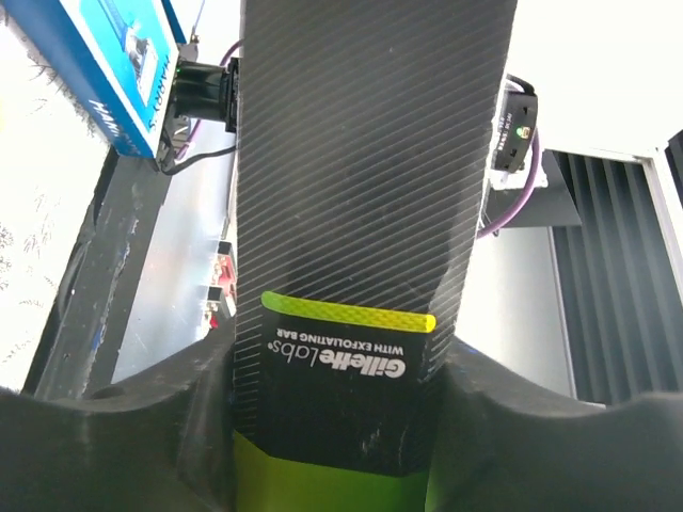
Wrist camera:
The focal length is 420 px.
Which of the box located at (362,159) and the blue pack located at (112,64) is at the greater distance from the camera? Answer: blue pack
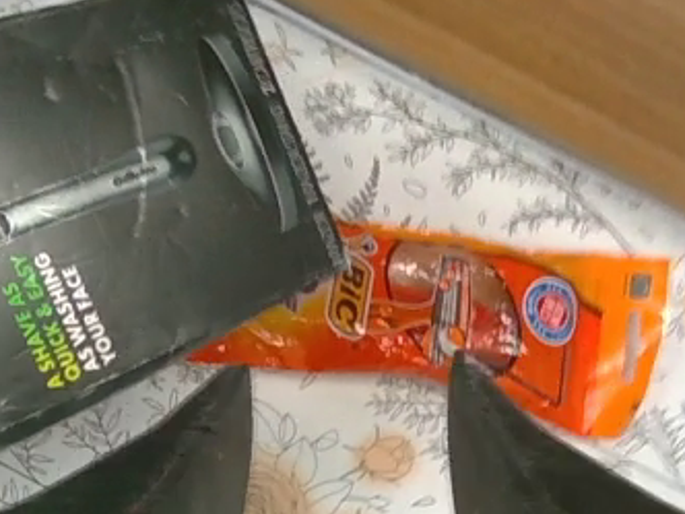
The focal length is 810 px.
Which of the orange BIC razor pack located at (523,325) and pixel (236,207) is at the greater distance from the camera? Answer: orange BIC razor pack located at (523,325)
